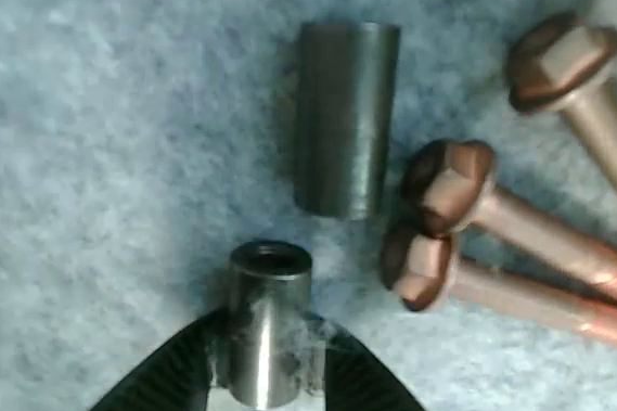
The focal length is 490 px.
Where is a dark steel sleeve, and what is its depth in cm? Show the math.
Location: (268, 299)
Endpoints: (264, 409), (272, 242)
Span in pixels = sqrt((272 - 264)^2 + (409 - 242)^2) = 167 px
Real span ≈ 3.6 cm
Depth = focal length * real span / span in pixels = 490 * 3.6 / 167 = 10.6 cm
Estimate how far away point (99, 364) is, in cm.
12.2
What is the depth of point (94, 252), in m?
0.11
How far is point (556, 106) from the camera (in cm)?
8.6
